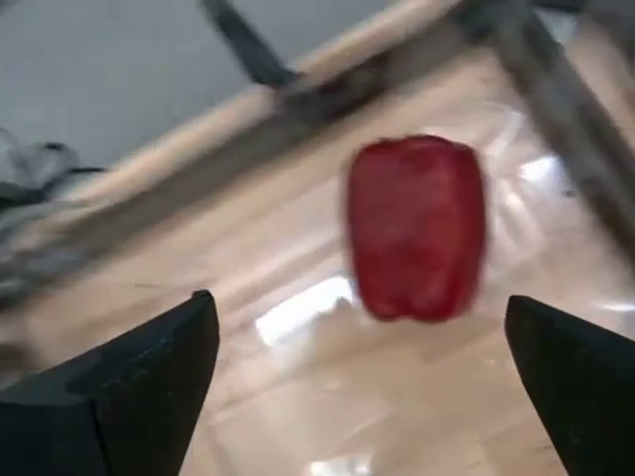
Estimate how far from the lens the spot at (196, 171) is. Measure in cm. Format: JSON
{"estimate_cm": 26}
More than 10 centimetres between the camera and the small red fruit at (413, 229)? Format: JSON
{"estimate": true}
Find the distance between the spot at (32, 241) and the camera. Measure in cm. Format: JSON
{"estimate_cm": 27}
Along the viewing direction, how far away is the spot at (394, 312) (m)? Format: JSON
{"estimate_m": 0.20}
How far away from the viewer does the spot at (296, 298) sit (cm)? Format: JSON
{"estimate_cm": 24}
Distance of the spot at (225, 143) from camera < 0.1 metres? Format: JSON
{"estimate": false}
